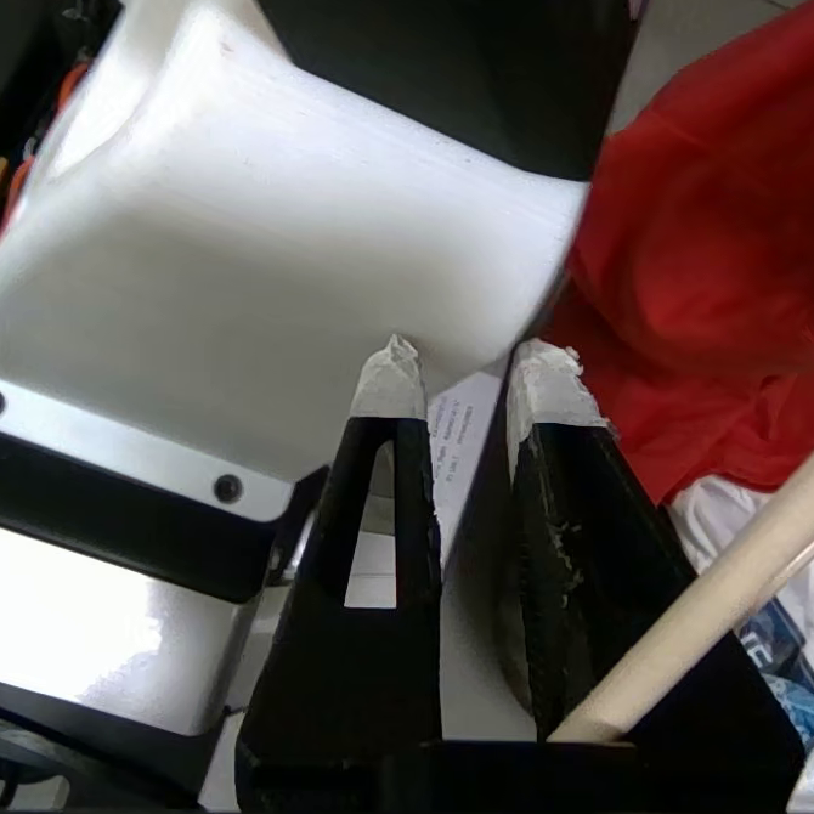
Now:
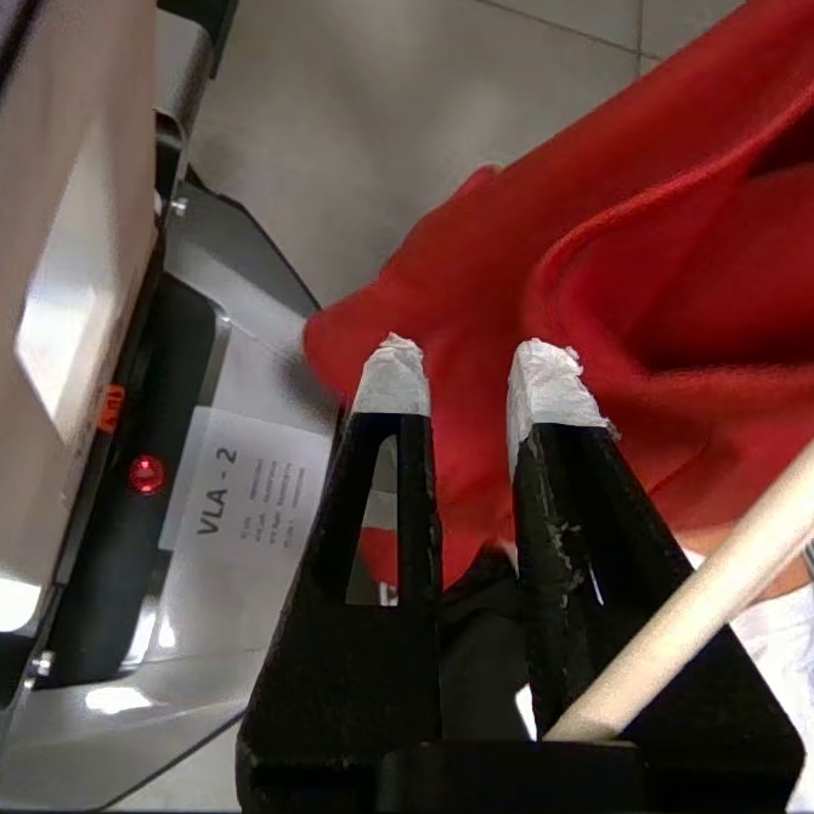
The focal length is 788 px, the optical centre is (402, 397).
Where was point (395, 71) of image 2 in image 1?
hidden
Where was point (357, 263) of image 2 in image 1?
hidden
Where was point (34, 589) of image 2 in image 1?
[286, 486]
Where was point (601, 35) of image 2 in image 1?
[775, 0]
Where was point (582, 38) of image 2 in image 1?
[755, 0]
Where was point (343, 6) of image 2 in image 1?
out of view
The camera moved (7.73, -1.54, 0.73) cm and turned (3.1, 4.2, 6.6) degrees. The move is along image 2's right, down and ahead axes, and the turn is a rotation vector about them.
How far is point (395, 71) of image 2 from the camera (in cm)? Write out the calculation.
Same point in image 1: hidden, so can't triangulate
Estimated depth ≈ 93.5 cm
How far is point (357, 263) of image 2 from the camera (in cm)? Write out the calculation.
Same point in image 1: hidden, so can't triangulate
Estimated depth ≈ 85.5 cm
